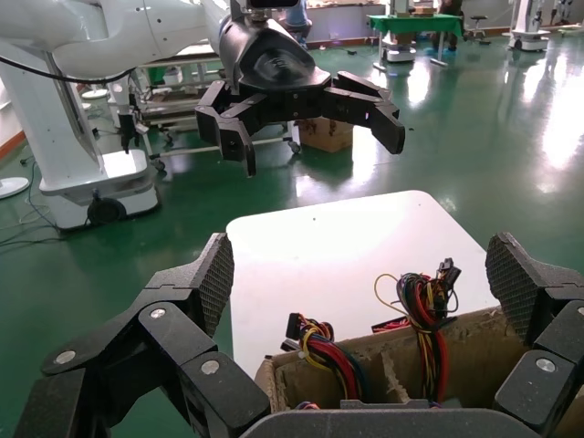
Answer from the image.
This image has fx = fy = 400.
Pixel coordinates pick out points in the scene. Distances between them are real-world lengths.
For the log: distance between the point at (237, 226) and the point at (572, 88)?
4.73 meters

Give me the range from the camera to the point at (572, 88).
4.13 meters

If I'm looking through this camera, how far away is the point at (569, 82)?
4.31 meters

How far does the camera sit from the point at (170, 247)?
2.26 meters

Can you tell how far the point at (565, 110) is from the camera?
3.56 meters

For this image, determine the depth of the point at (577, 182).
2.48 meters

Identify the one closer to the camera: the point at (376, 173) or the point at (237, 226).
The point at (237, 226)

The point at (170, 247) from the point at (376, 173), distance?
1.47 meters

